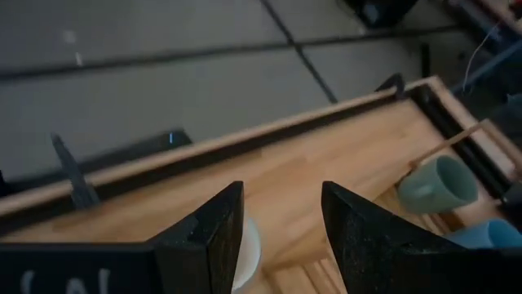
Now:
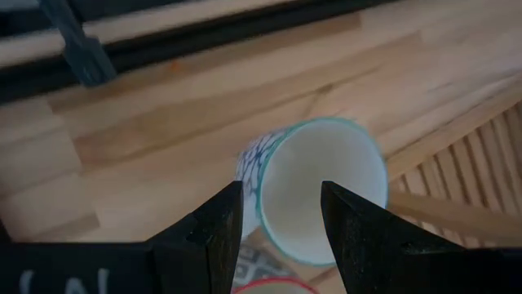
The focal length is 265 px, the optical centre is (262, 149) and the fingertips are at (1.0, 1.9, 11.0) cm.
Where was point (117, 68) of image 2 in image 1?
[101, 199]
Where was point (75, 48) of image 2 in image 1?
[78, 188]
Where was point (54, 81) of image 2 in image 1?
[57, 211]
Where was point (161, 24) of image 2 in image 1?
[131, 171]
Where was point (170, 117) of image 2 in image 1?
[133, 227]
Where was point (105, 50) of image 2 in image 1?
[95, 189]
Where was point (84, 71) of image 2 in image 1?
[81, 201]
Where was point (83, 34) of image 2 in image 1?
[83, 180]
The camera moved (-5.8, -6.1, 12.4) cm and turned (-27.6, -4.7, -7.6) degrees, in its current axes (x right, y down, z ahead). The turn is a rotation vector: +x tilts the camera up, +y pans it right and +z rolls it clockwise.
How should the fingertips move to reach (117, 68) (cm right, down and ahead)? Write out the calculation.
Same point in image 1: (101, 199)
Lens distortion: small, but there's too little parallax to triangulate reliably
Depth: about 20.1 cm
Right of the camera = (x - centre x) * depth / focal length = (117 - 262) * 20.1 / 265 = -11.0 cm
Down from the camera = (y - centre y) * depth / focal length = (68 - 149) * 20.1 / 265 = -6.1 cm
Offset = (right, down, depth) - fingertips = (-11.0, -6.1, 20.1) - (1.0, 1.9, 11.0) = (-12.0, -8.0, 9.1) cm
Between the fingers? no
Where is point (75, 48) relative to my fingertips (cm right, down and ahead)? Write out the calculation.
Same point in image 1: (78, 188)
Lens distortion: small, but there's too little parallax to triangulate reliably
Depth: about 17.3 cm
Right of the camera: about -12.4 cm
Down from the camera: about -6.7 cm
Offset = (right, down, depth) - fingertips = (-12.4, -6.7, 17.3) - (1.0, 1.9, 11.0) = (-13.4, -8.6, 6.3) cm
Between the fingers? no
